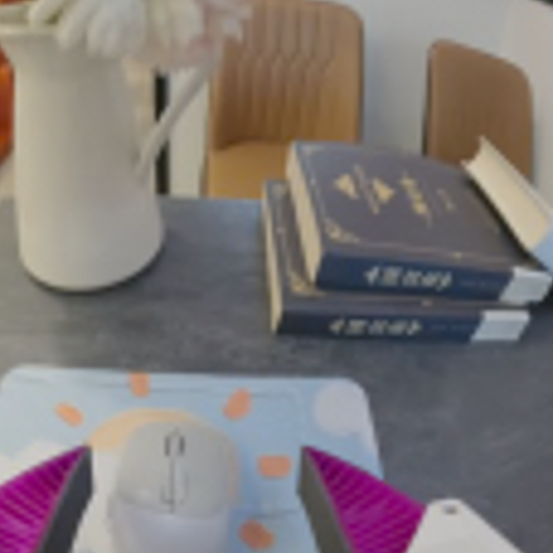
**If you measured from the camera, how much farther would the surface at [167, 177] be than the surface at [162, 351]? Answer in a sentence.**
Relative to the surface at [162, 351], the surface at [167, 177] is further back by 1111 mm.

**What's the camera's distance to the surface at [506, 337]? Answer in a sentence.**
In camera coordinates, the surface at [506, 337] has a depth of 342 mm.

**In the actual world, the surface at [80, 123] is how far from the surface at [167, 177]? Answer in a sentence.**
In the real scene, the surface at [80, 123] and the surface at [167, 177] are separated by 1208 mm, point to point.

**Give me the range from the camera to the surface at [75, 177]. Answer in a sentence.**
The z-distance from the camera to the surface at [75, 177] is 259 mm.

